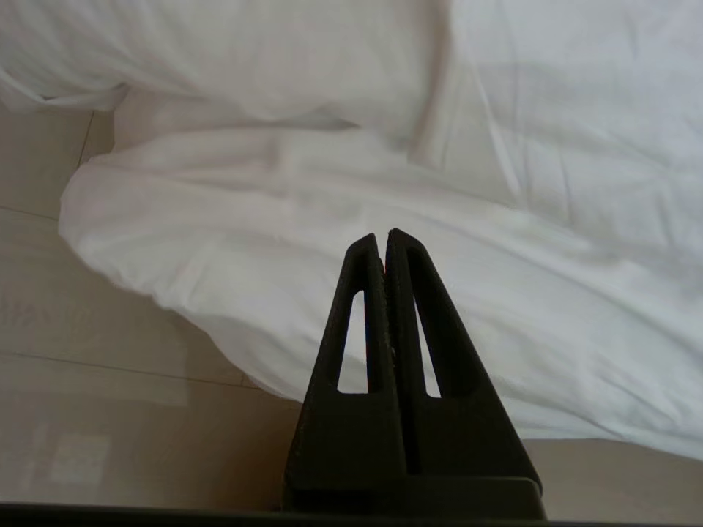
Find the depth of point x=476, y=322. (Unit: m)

0.269 m

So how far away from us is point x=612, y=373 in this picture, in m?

0.313 m

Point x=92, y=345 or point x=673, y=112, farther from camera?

Point x=92, y=345

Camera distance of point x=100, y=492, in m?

0.675 m

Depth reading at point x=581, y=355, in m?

0.299 m

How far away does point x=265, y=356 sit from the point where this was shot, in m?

0.302 m

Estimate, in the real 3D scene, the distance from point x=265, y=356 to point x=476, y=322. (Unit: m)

0.131 m

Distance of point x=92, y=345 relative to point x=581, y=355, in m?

0.646 m

